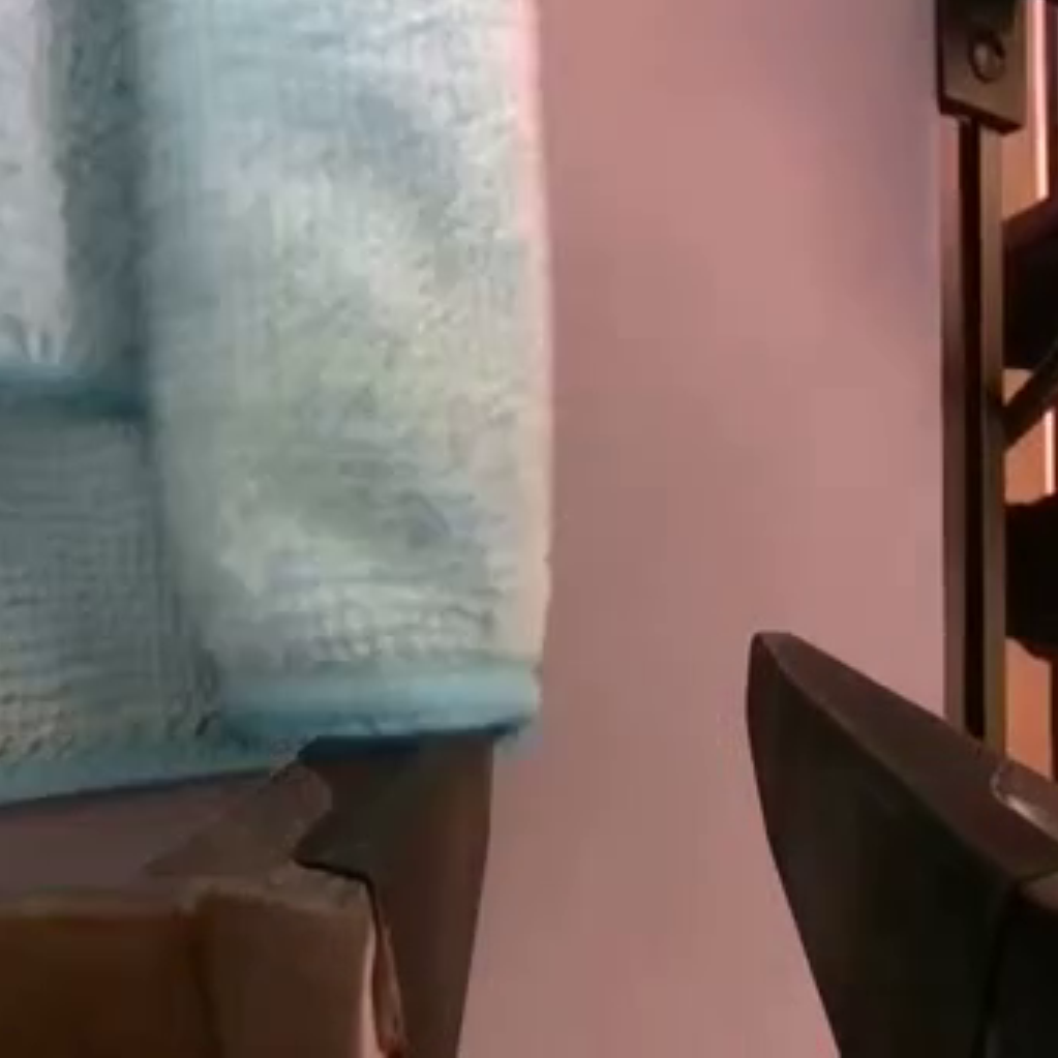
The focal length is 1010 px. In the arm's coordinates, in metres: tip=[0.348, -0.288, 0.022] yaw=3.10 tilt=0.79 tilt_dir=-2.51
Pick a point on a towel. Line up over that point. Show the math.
Towel: pixel (38, 407)
Where the gripper would land: (527, 677)
Offset right in the image ~ -0.057 m
Offset up in the image ~ 0.025 m
Image right, in the arm's axes = (cos(yaw), sin(yaw)) = (cos(3.10), sin(3.10)) = (-0.999, 0.042)
Image up, in the arm's axes = (-sin(yaw), cos(yaw)) = (-0.042, -0.999)
Move = offset right * image right + offset up * image up = -0.057 * (-0.999, 0.042) + 0.025 * (-0.042, -0.999) = (0.056, -0.027) m
Target = tip + move = (0.348, -0.288) + (0.056, -0.027) = (0.404, -0.315) m
Length of the move = sqrt(0.056**2 + (-0.027)**2) = 0.062 m
Lined up to begin with (within 0.02 m)? 0.062 >= 0.02, so no
